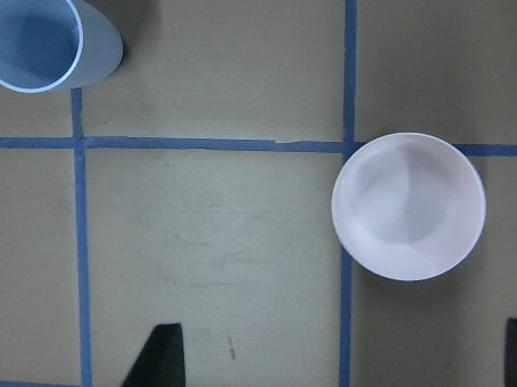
Prompt: Before approaching the cup at pixel (x=42, y=40), how far must I move horizontally and vertically to be lined up? Use cm. Reply in plain English.
Response: The offset is 22.8 cm left and 11.2 cm up.

Prompt: How far forward, along the gripper's axis, is the cup at pixel (x=42, y=40) from the tips of the jaws? Use cm. Reply in plain English.
Response: Roughly 29.0 cm ahead of the tips.

